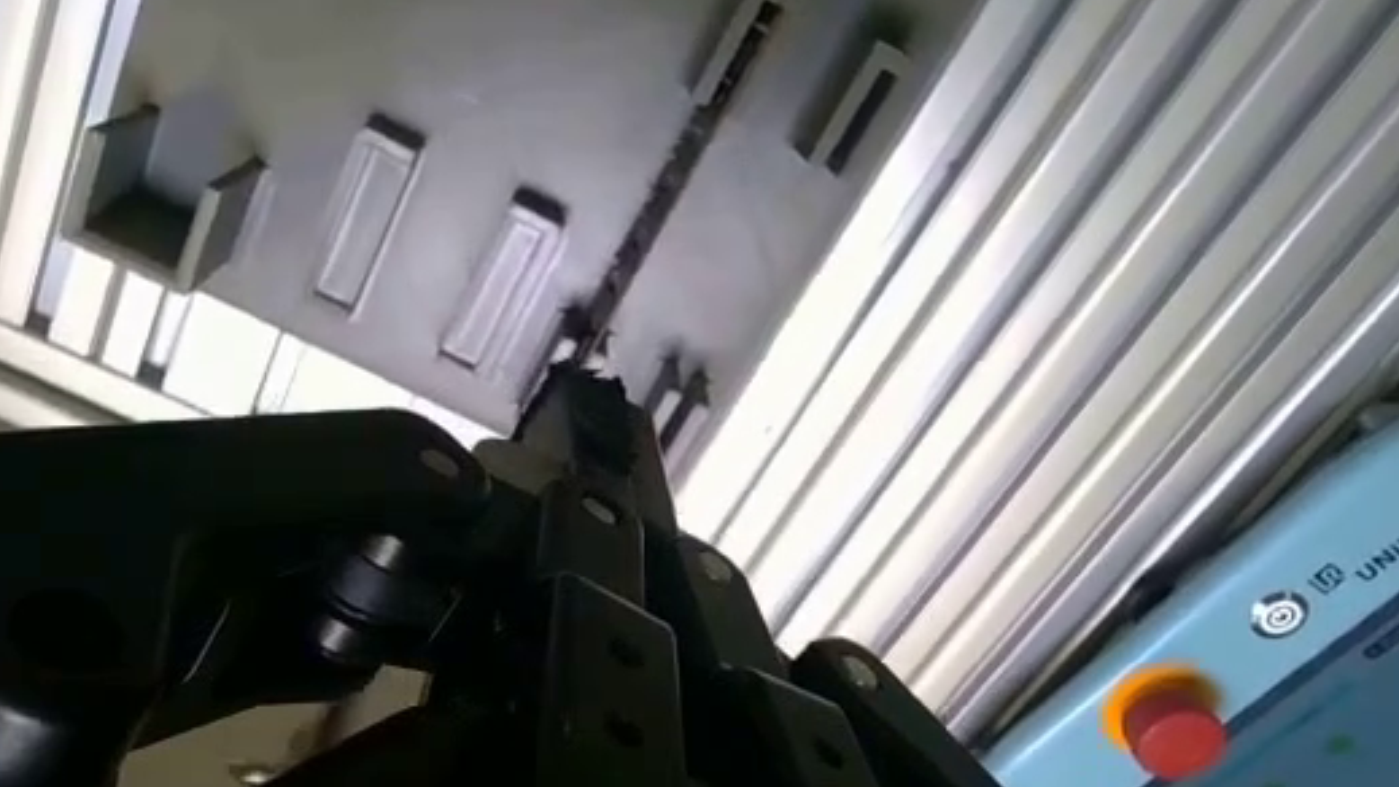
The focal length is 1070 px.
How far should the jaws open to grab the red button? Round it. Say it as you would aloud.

three centimetres

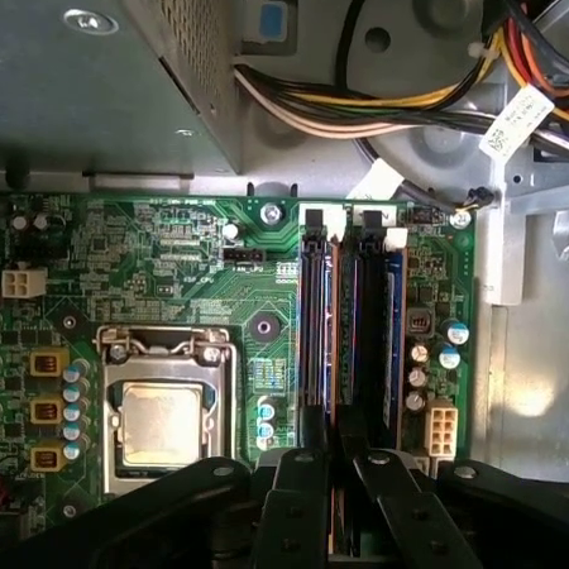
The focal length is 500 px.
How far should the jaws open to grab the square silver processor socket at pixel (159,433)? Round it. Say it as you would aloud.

three centimetres

